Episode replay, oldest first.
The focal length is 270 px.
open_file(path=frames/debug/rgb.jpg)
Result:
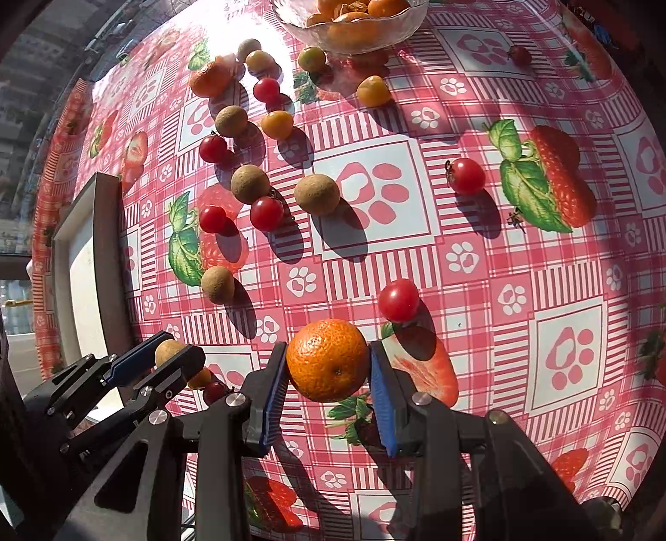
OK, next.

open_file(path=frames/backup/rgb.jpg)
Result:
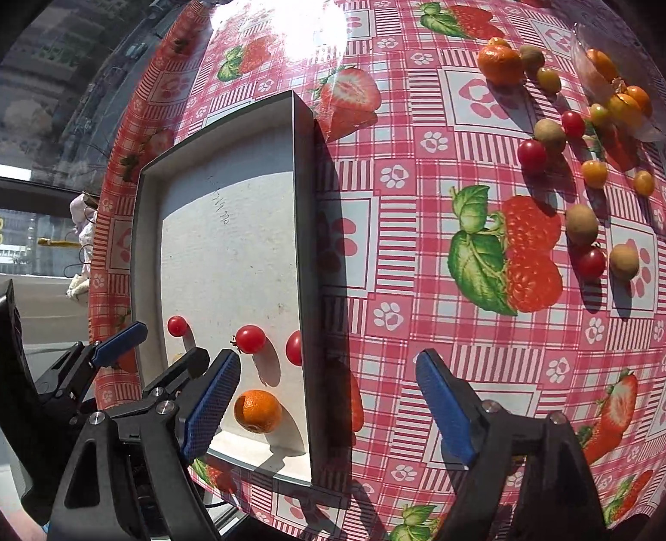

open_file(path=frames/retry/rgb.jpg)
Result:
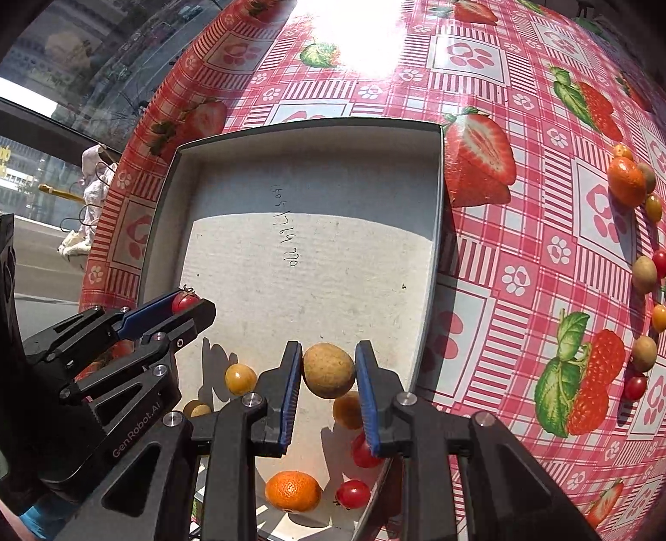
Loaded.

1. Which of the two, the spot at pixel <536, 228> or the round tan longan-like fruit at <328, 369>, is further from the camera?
The spot at pixel <536, 228>
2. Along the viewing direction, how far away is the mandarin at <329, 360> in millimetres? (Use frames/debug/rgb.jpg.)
About 96mm
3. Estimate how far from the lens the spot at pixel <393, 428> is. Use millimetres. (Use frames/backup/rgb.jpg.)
About 161mm
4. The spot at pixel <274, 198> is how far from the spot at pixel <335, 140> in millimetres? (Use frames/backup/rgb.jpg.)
About 66mm
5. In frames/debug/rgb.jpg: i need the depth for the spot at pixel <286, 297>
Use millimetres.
About 169mm
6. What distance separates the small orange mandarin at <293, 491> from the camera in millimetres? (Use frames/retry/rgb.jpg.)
About 120mm
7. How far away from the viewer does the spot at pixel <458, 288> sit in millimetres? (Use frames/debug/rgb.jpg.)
About 143mm
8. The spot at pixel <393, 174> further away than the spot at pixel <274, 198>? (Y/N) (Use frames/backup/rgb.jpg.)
N
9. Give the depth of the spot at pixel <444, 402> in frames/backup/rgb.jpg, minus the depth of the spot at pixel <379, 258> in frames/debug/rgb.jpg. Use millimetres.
-75mm
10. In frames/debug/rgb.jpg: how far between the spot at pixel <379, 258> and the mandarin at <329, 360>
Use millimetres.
About 78mm
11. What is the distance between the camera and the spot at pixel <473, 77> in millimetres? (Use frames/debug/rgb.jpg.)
About 141mm
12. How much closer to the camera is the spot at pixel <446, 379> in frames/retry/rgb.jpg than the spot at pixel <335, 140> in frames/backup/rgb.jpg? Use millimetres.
53mm
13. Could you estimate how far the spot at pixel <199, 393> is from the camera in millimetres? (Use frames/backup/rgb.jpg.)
About 81mm
